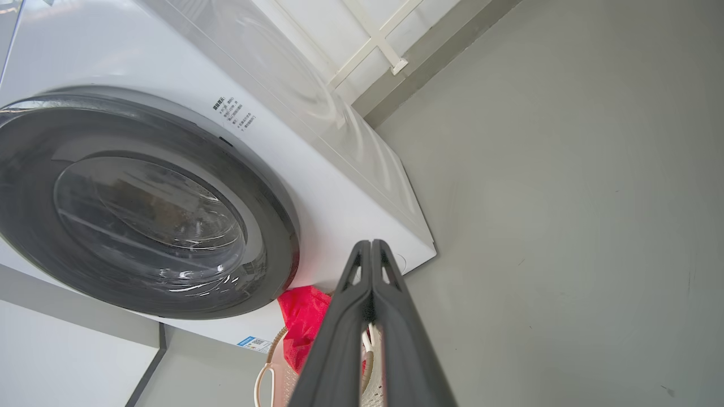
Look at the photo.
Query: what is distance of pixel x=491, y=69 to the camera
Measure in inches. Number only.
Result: 31.7
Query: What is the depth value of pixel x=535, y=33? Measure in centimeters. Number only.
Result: 74.8
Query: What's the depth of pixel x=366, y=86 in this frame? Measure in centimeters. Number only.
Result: 120.6
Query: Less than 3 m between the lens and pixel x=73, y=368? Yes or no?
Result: yes
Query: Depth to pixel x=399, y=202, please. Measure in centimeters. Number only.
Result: 57.4
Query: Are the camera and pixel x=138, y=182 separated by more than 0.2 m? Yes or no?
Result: yes
